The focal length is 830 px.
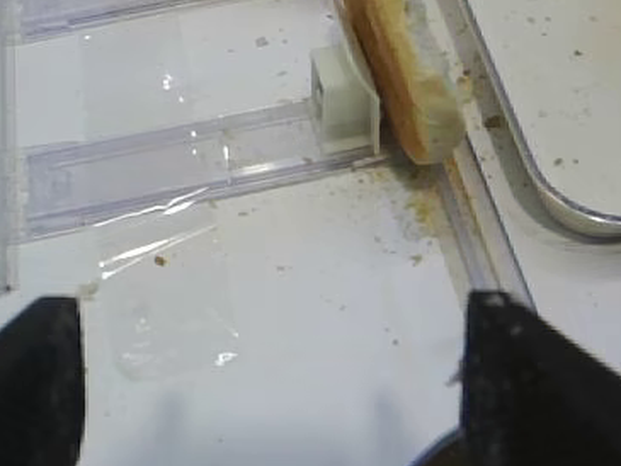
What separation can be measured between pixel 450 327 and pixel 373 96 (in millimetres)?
83

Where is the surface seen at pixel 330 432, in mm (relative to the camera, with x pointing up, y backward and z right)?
(-64, -278, 6)

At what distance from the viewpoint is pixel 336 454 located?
0.274 m

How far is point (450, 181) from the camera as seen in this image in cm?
31.9

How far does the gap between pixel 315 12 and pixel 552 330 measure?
0.280m

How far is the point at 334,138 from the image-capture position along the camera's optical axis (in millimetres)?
313

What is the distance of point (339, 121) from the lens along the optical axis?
1.000 ft

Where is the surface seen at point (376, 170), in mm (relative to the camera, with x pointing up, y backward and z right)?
(24, -322, 26)

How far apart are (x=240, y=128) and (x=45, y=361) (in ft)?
0.786

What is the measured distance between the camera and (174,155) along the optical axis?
0.330 m

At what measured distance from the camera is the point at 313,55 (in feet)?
0.967

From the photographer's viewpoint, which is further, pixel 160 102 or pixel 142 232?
pixel 160 102

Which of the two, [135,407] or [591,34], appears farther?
[591,34]

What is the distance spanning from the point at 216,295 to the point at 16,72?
0.466 feet

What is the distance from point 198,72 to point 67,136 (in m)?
0.061

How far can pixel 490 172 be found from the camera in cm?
32.0

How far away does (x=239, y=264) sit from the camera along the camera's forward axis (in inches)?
12.05

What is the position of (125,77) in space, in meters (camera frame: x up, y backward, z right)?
(0.066, -0.349, -0.079)

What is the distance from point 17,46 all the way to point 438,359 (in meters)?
0.225

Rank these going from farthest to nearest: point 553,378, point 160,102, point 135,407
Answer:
point 160,102 → point 135,407 → point 553,378

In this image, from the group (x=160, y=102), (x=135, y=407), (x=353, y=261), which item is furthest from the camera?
(x=160, y=102)

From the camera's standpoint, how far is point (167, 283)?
0.304 m
